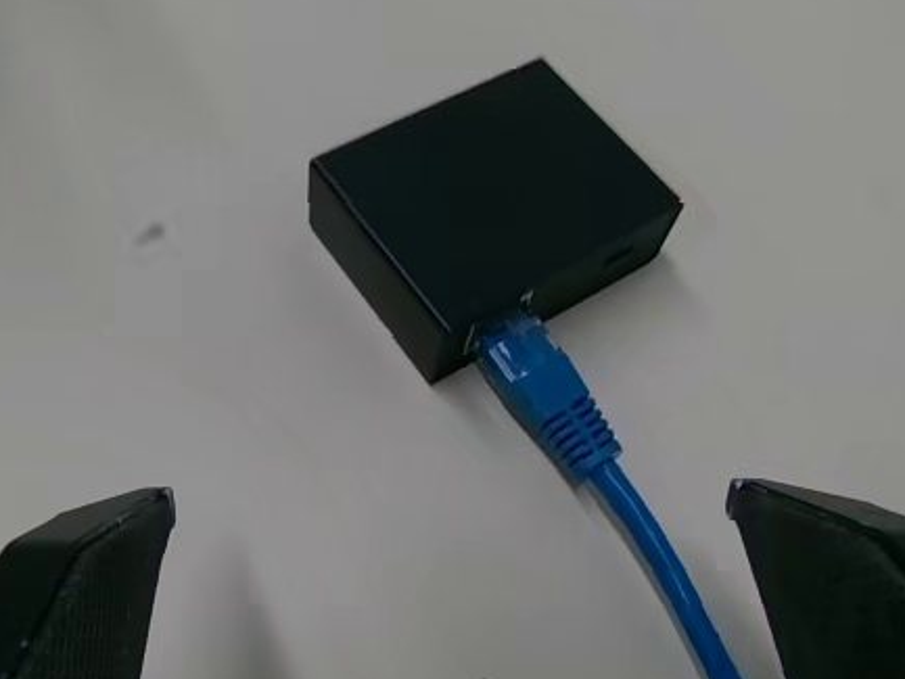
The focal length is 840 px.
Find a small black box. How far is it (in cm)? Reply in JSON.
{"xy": [496, 201], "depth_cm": 14.8}
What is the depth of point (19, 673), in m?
0.061
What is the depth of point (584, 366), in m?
0.155
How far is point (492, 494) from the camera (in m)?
0.142
